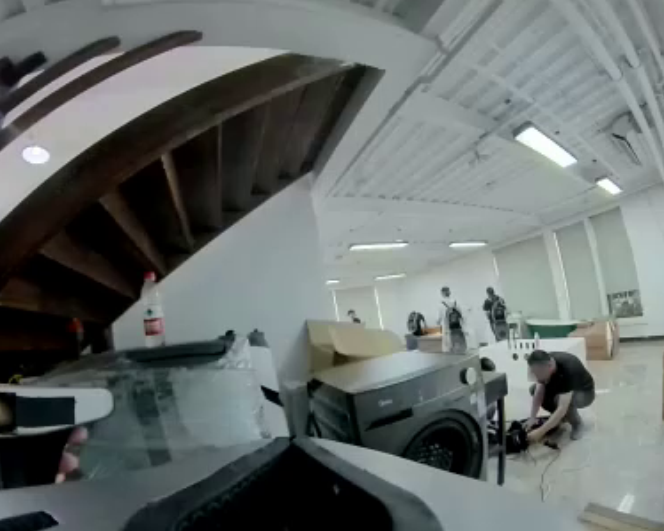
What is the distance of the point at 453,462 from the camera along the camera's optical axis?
35.01 inches

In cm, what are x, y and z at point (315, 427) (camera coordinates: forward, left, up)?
(113.6, 6.4, -77.1)

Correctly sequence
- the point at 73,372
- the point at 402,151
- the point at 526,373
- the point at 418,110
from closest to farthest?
1. the point at 73,372
2. the point at 418,110
3. the point at 402,151
4. the point at 526,373

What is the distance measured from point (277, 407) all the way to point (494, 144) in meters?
2.718

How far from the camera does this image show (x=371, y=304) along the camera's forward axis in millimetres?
6239

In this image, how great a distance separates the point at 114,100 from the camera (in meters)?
0.693

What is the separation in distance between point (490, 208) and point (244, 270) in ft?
13.879

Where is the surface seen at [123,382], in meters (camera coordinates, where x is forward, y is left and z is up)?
(0.475, 0.489, -0.266)

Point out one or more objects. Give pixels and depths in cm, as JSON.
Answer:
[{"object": "washing machine", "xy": [416, 409], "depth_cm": 78.9}]

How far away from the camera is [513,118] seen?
6.735ft

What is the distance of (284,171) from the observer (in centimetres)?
218.7

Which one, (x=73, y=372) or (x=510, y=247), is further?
(x=510, y=247)

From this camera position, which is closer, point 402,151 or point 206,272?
point 206,272

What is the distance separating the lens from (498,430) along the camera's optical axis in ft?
4.847

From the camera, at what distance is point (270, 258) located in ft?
7.105

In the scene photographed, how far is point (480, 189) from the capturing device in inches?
143.93

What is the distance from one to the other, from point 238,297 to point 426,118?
1.937 meters

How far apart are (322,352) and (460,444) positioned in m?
1.036
